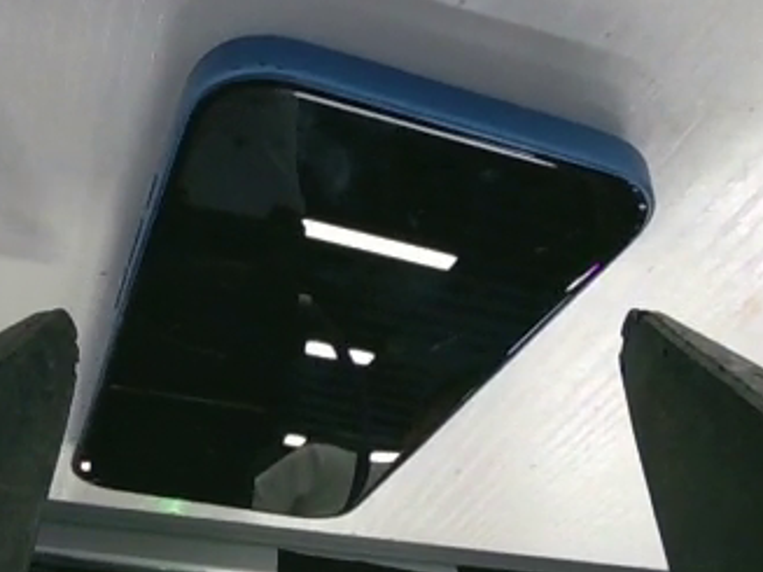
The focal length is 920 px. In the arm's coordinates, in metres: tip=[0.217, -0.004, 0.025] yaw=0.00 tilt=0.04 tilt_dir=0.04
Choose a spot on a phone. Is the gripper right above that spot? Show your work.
Phone: pixel (360, 234)
Going straight down, the gripper lands at: (346, 296)
Gap right in the image ≈ 0.002 m
Gap up in the image ≈ 0.017 m
Image right, in the arm's axes = (cos(yaw), sin(yaw)) = (cos(0.00), sin(0.00)) = (1.000, 0.000)
Image up, in the arm's axes = (-sin(yaw), cos(yaw)) = (0.000, 1.000)
Move = gap right × image right + gap up × image up = 0.002 × (1.000, 0.000) + 0.017 × (0.000, 1.000) = (0.002, 0.017) m
New position = tip + move = (0.217, -0.004) + (0.002, 0.017) = (0.219, 0.013) m
Length of the move = √(0.002² + 0.017²) = 0.017 m
Lined up (within 0.02 m)? 0.017 < 0.02, so yes
